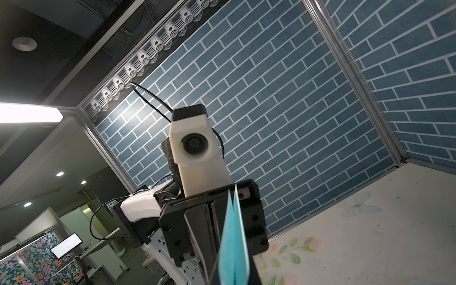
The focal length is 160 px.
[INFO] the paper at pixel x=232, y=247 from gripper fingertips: 2.4 cm.
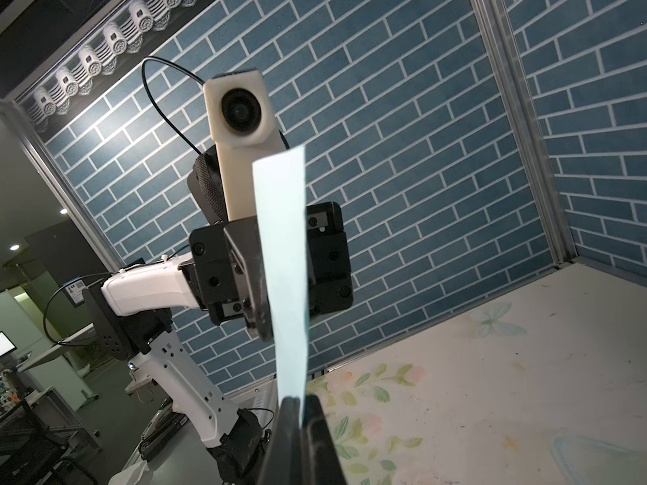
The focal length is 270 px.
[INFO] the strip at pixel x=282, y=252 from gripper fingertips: 5.3 cm.
